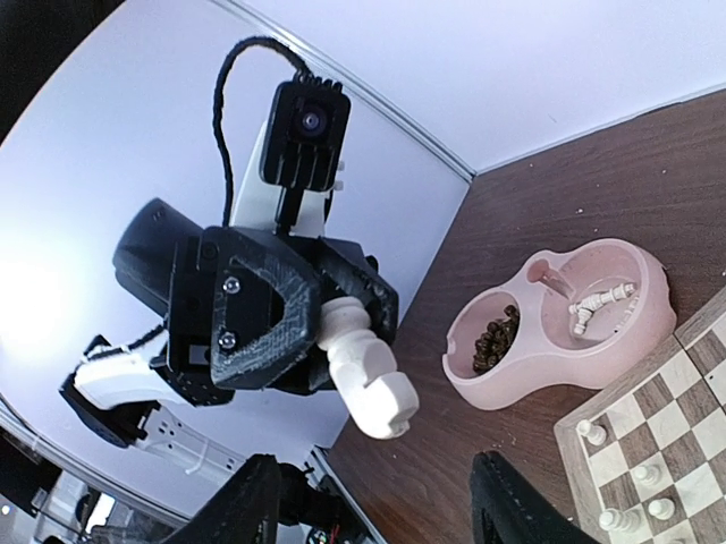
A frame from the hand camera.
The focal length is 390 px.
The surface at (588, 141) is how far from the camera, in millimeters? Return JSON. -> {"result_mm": 550}
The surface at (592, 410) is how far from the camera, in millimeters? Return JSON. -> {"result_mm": 292}
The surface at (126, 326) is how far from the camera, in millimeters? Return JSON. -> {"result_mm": 619}
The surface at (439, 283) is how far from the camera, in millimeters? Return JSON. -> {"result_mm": 732}
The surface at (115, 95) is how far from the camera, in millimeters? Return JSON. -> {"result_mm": 617}
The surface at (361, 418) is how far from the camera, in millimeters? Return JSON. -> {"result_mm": 88}
